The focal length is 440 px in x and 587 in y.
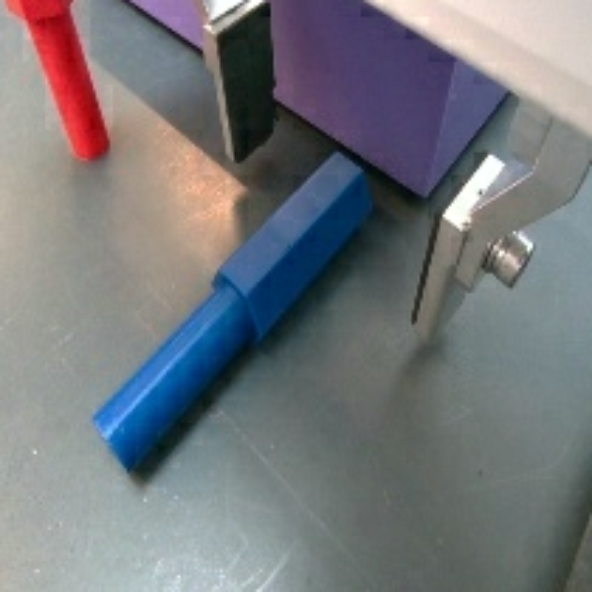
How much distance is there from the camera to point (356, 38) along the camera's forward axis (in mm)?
150

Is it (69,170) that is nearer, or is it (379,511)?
(379,511)

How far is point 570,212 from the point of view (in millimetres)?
167

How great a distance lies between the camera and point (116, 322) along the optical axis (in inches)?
5.68

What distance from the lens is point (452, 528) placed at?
0.112 meters

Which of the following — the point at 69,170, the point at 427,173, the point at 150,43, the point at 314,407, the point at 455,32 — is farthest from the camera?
the point at 150,43

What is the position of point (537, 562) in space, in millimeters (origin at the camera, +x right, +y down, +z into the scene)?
(61, 51, 108)

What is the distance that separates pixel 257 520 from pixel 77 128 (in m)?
0.134

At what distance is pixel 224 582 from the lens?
0.107 metres

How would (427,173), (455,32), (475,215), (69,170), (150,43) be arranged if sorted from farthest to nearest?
(150,43)
(69,170)
(427,173)
(475,215)
(455,32)

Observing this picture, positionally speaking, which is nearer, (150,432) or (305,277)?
(150,432)

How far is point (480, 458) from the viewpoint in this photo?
0.121m

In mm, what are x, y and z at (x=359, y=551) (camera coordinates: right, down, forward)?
(16, 49, 110)

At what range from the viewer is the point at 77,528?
113 millimetres

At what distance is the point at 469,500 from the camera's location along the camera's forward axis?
0.116 metres

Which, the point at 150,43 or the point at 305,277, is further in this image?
the point at 150,43

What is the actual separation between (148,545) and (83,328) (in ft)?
0.197

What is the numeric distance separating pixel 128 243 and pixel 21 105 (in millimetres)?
91

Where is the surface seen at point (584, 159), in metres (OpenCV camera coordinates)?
(0.055, -0.020, 0.082)

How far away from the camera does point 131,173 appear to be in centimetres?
17.9

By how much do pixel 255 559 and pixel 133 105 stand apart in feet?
0.523

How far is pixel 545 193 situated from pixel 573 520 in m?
0.068

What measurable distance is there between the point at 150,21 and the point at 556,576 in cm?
25.3
